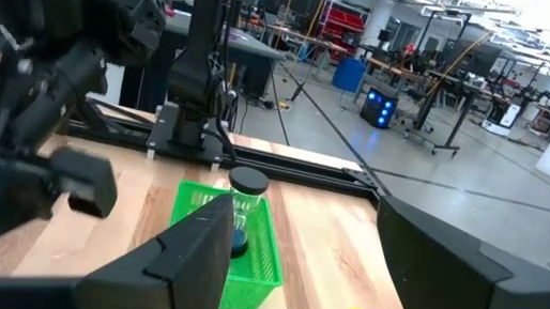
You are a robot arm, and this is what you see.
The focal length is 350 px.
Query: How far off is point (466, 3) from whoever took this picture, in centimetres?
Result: About 474.3 cm.
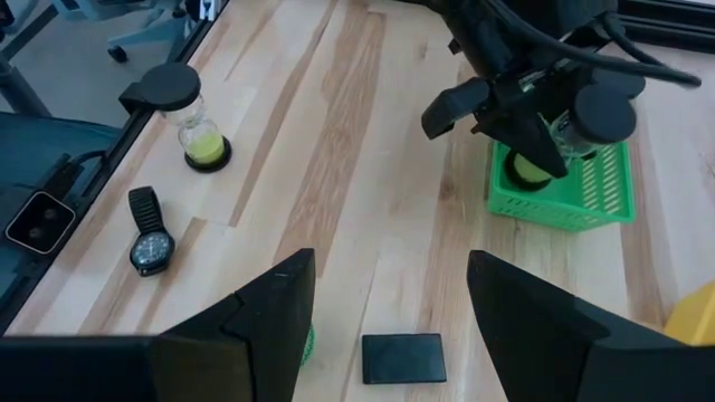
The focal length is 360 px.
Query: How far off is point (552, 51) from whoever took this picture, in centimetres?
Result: About 26.0 cm.
